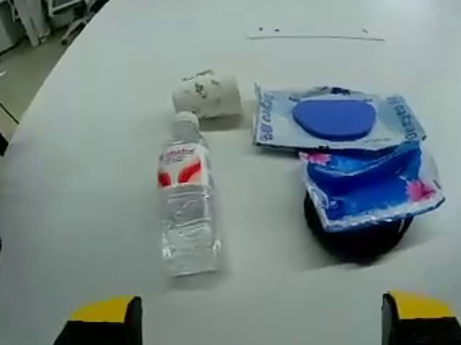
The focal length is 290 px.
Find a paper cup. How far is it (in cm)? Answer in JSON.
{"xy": [206, 94], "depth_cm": 32.5}
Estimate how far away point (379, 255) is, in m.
0.258
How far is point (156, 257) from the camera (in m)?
0.259
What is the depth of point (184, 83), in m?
0.329
